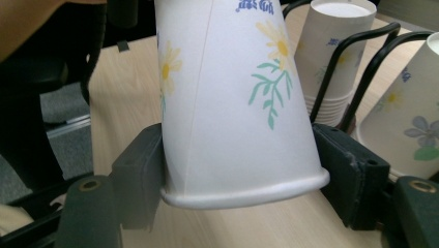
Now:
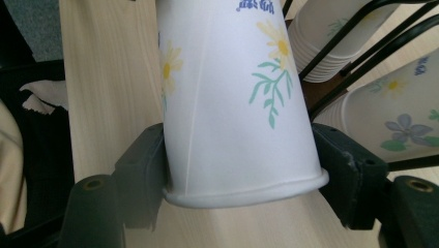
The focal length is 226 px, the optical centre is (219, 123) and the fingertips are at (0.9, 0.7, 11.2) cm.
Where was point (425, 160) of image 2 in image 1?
out of view
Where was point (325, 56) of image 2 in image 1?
[322, 101]
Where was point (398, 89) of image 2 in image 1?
[397, 99]
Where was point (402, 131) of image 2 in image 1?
[424, 134]
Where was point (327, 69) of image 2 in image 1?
[331, 113]
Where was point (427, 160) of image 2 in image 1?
out of view
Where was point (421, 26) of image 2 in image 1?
[387, 46]
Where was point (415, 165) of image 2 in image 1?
out of view
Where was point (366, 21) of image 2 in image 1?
[343, 63]
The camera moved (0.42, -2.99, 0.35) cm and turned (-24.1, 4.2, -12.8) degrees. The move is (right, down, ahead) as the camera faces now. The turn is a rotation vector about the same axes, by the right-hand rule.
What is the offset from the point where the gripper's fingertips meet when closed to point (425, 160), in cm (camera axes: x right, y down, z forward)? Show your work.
Match in image 1: out of view, so can't triangulate
Estimated depth ≈ 13.1 cm
Right of the camera ≈ 12.1 cm
Down from the camera ≈ 2.2 cm
Offset = (right, down, depth) - fingertips = (12.1, 2.2, 13.1) - (0.9, 0.7, 11.2) = (11.2, 1.5, 1.9) cm
Between the fingers? no
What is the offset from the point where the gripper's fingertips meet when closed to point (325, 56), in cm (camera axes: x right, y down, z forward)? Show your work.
Match in image 1: (322, 101)
Lens distortion: small
Without the rotation = (322, 101) rotated by (24.1, -4.2, 12.8) degrees = (327, 23)
Parallax in y = 23 - 56 = -33 px
Pixels from centre = 23 - 123 = -100 px
Depth = (focal length * move down - pixels from centre * move ahead) / parallax = (226 * (-2.99) - (-100) * 0.35) / (-33) = (-675.74 - (-35)) / (-33) = -640.74 / (-33) = 19.4 cm
Right of the camera ≈ 9.2 cm
Down from the camera ≈ -5.9 cm
Offset = (right, down, depth) - fingertips = (9.2, -5.9, 19.4) - (0.9, 0.7, 11.2) = (8.3, -6.6, 8.2) cm
Between the fingers? no
